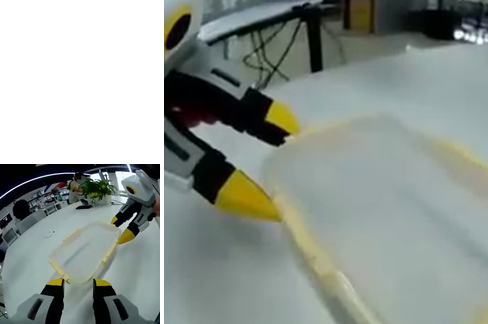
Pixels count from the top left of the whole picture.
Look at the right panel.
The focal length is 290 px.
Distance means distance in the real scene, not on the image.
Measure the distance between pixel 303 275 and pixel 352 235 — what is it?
0.05 m

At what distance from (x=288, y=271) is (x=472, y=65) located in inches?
22.16

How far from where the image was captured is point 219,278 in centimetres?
21.1

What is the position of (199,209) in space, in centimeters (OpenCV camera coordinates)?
(-13.6, 4.2, 28.8)

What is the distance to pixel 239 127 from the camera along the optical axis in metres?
0.22

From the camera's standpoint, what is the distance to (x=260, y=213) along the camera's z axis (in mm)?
186

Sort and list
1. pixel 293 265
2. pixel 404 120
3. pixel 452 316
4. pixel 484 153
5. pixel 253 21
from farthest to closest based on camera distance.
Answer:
pixel 253 21, pixel 404 120, pixel 484 153, pixel 293 265, pixel 452 316

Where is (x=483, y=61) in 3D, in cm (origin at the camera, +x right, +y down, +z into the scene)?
(34.0, -24.7, 58.7)

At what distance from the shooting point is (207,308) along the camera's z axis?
0.623 ft

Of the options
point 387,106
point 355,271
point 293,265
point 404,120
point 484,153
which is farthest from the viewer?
point 387,106

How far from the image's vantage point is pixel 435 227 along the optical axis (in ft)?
0.63

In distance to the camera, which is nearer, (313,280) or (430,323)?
(430,323)

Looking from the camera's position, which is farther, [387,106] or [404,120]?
[387,106]

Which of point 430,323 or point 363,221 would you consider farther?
point 363,221

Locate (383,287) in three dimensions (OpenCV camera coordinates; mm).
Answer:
(32, 75, 163)

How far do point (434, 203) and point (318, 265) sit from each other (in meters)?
0.11

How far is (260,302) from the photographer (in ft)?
0.61

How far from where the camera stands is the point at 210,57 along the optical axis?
20.8 cm

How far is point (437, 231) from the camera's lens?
189mm

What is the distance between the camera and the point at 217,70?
8.21 inches

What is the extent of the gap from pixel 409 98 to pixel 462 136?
0.438 feet

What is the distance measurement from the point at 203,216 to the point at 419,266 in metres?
0.21

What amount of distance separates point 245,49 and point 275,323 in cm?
89.1
